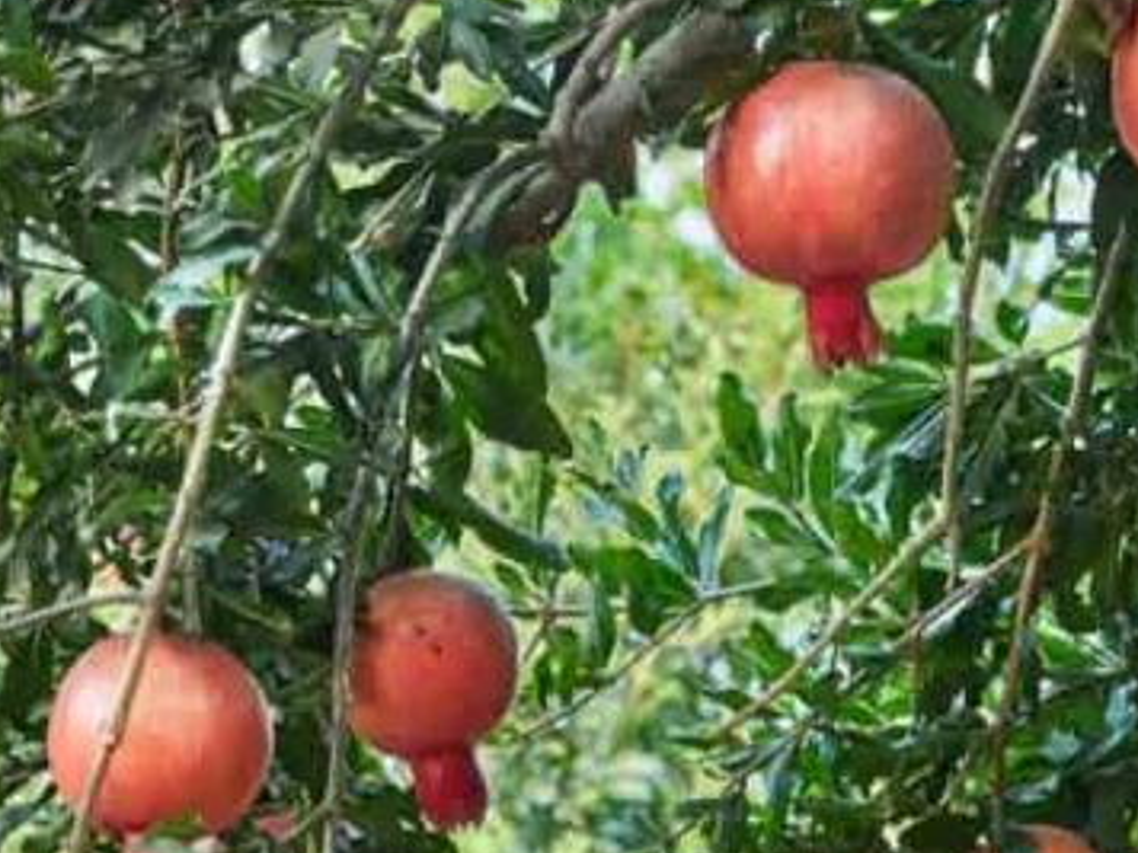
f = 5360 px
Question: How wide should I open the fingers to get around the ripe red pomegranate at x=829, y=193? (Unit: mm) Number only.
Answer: 91

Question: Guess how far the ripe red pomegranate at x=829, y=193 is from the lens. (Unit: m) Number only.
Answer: 1.962

